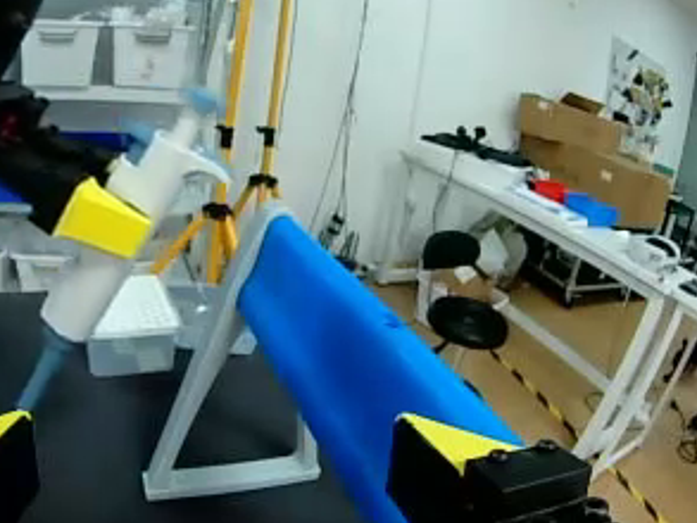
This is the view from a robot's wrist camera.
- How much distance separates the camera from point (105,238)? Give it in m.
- 0.20m
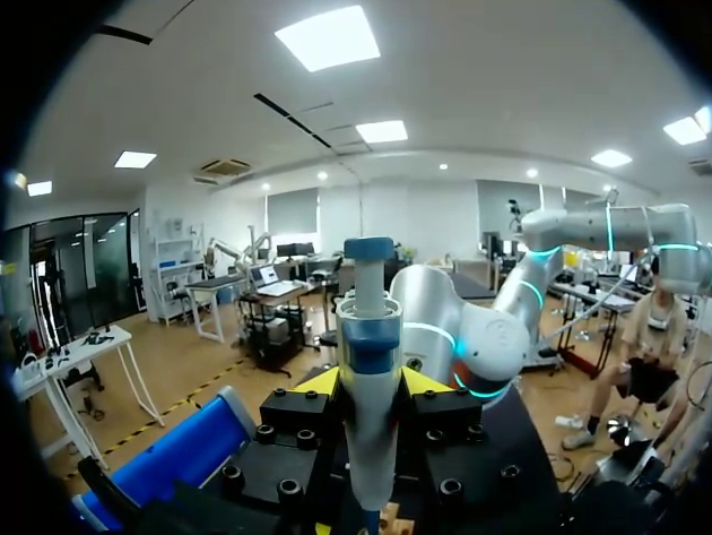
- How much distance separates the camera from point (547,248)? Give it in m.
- 0.43m
